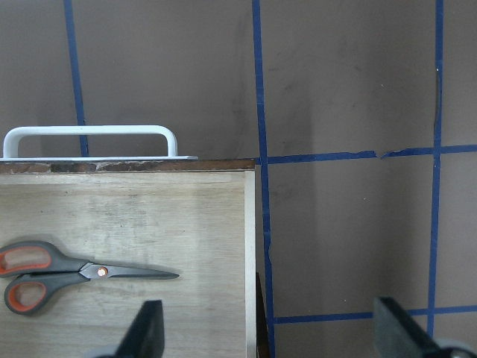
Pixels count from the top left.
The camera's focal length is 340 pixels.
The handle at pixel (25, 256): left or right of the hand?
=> left
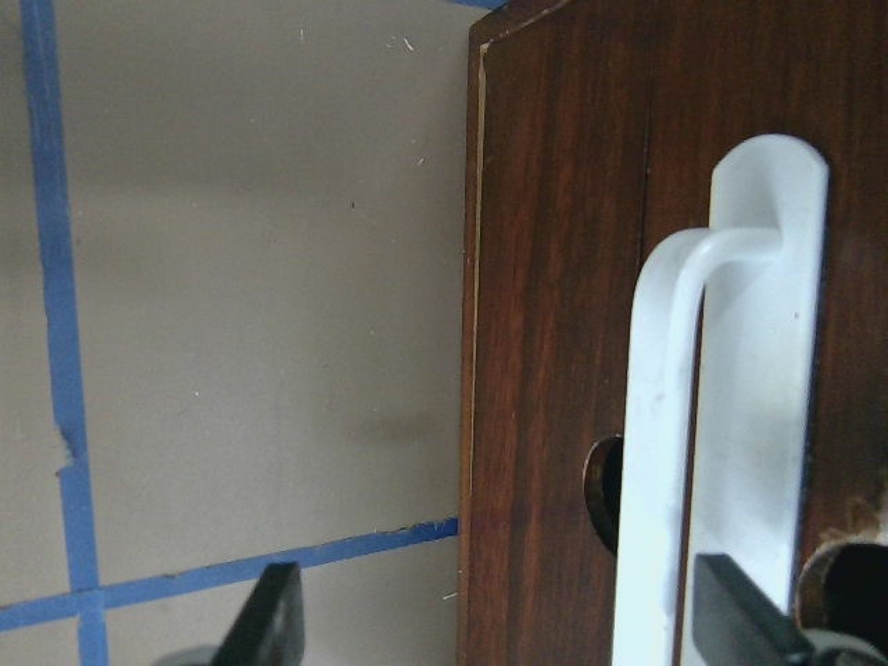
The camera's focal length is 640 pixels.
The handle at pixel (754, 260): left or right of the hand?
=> right
